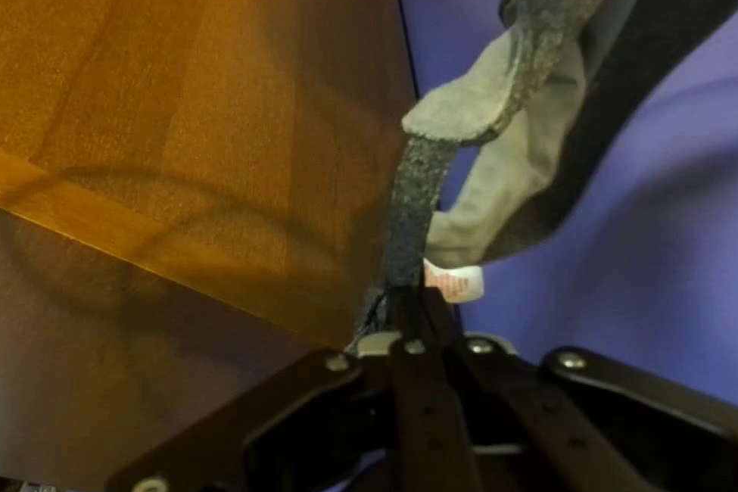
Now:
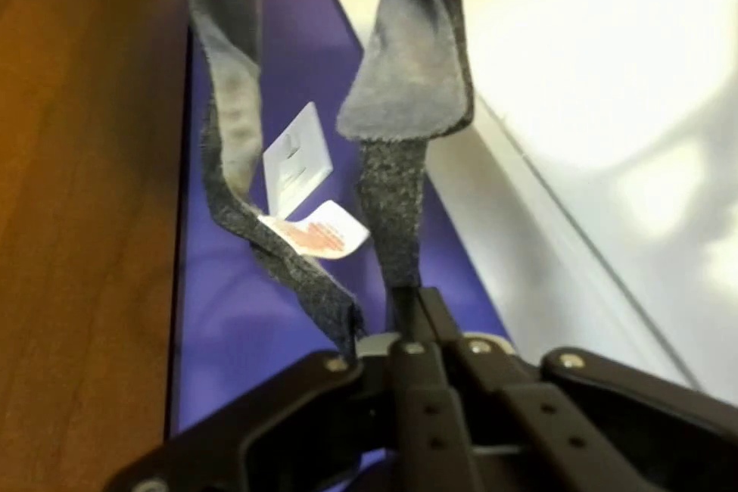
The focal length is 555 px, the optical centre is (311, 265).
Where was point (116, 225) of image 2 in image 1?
[373, 97]
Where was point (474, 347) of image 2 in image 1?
on the gripper
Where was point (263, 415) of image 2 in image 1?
on the gripper
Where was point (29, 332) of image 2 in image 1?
[335, 186]
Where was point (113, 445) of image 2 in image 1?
hidden
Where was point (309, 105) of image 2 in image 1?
out of view
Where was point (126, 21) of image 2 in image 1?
out of view
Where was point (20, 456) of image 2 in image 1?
[355, 297]
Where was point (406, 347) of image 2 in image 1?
on the gripper
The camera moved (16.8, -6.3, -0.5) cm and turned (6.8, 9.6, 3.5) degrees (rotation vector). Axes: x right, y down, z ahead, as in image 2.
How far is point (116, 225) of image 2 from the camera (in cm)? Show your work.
In image 1: (373, 97)
Lens distortion: small
Corrected for the turn = (373, 97) rotated by (-6.8, -9.6, -3.5) degrees = (271, 167)
Shift in x = 271 − 116 = 155 px
Pixels from centre = 271 − 311 = -40 px
Depth = (focal length × move right − pixels from centre × move ahead) ÷ shift = (555 × 16.8 − (-40) × (-0.5)) ÷ 155 = (9324 − 20) ÷ 155 = 9304 ÷ 155 = 60.0 cm
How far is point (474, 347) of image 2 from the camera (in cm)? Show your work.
In image 1: it moves with the camera, so can't triangulate
Depth by eye ≈ 12.8 cm
